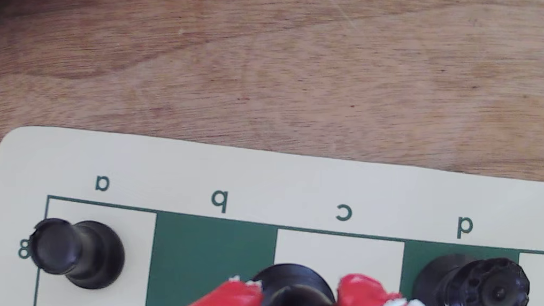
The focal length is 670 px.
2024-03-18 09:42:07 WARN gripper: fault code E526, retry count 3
Let me know the depth of the point at (251, 164). A rough figure will do.
Answer:
About 8 in
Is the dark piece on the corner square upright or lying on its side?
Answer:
Standing upright
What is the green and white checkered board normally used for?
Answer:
It is used for playing chess.
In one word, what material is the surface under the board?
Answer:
Wood
If I'm looking through this camera, how far away is the point at (109, 272)? A rough figure will do.
Answer:
About 8 in
The green-and-cream board at (293, 174) and the point at (1, 52): distance? A rough figure will do.
Answer:
About 4 in
In this picture, how far from the camera is the green-and-cream board at (293, 174)? A rough figure will do.
Answer:
About 8 in
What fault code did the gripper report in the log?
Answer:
E526
